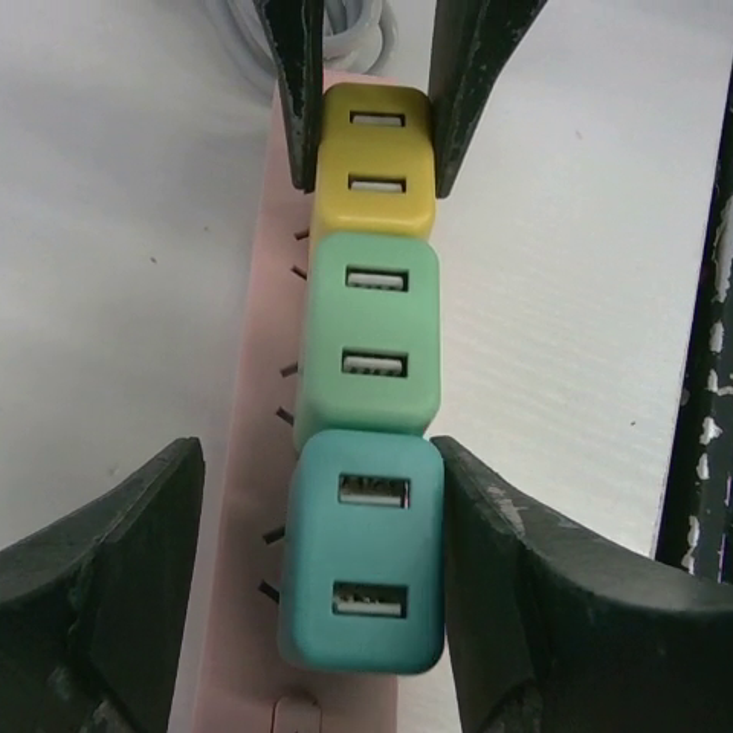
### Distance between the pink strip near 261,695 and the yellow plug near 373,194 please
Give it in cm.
Approximately 10.6 centimetres.

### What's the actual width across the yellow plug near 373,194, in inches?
Approximately 1.0 inches.

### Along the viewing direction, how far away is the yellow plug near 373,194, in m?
Approximately 0.138 metres.

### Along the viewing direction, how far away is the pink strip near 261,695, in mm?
Approximately 134 millimetres.

